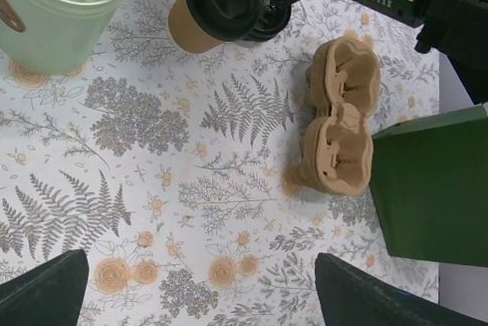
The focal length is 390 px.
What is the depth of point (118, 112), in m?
0.450
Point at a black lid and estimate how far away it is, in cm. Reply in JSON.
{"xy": [223, 5], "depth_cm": 39.6}
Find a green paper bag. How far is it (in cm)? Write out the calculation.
Position in the image: (451, 179)
Opposite edges: (450, 113), (450, 262)
Size in the image = 262 - 113 = 149 px
Physical size ~ 22.1 cm
Depth = focal length * physical size / size in the image = 390 * 22.1 / 149 = 57.8 cm
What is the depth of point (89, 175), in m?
0.434
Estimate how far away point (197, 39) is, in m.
0.437
